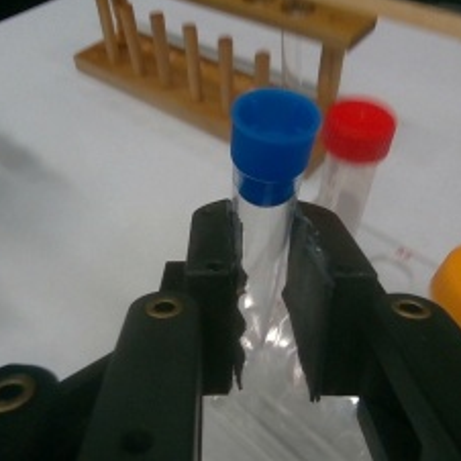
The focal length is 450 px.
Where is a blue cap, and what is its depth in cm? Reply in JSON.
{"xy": [274, 139], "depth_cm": 7.0}
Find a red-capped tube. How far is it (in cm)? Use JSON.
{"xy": [357, 135], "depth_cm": 12.6}
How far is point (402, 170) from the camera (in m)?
0.298
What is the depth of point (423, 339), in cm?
6.2
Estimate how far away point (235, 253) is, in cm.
8.5
